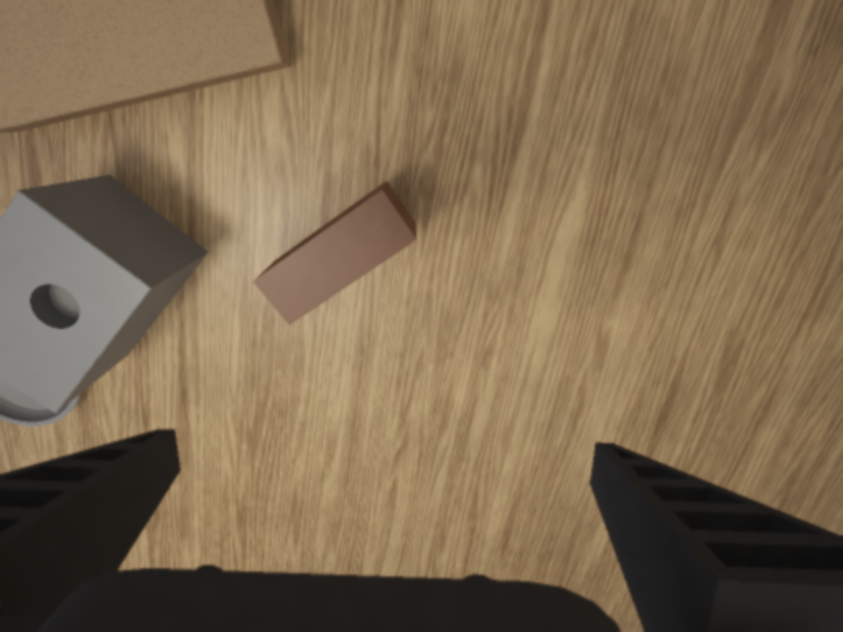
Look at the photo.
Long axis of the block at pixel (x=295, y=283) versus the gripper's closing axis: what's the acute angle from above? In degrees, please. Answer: around 35 deg
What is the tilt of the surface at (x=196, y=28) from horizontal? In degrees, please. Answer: around 0 deg
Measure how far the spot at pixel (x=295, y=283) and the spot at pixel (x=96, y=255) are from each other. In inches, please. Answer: around 3.3 in
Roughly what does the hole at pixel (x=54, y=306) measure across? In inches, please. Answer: around 0.8 in
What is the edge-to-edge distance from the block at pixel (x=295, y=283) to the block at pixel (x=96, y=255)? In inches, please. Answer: around 1.4 in
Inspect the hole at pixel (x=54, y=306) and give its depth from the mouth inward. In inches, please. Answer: around 0.5 in
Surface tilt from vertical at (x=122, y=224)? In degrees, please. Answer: around 0 deg
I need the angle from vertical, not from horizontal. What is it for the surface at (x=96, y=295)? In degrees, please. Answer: around 90 deg
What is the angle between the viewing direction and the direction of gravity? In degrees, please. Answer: around 21 deg
